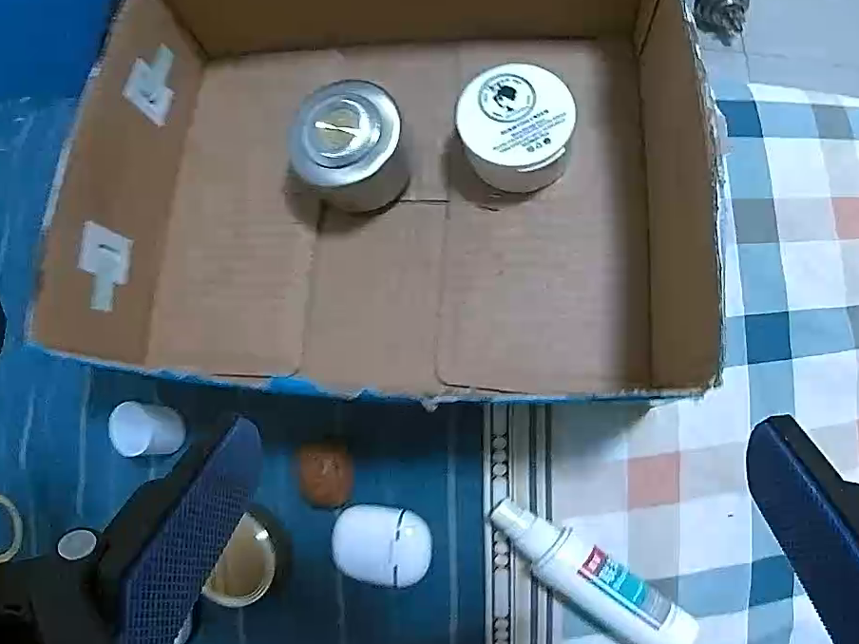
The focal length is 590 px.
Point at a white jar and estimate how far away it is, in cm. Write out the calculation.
Position in the image: (514, 113)
Endpoints: (515, 63), (515, 192)
Size in the image = 192 - 63 = 129 px
Real size ≈ 7.3 cm
Depth = focal length · real size / size in the image = 590 · 7.3 / 129 = 33.4 cm
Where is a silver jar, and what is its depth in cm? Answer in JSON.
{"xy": [345, 130], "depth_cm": 30.4}
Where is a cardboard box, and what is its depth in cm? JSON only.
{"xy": [186, 255], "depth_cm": 33.9}
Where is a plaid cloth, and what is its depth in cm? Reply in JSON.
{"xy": [857, 307], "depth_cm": 30.9}
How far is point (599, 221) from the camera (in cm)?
33.1
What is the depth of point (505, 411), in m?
0.305
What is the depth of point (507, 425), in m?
0.303
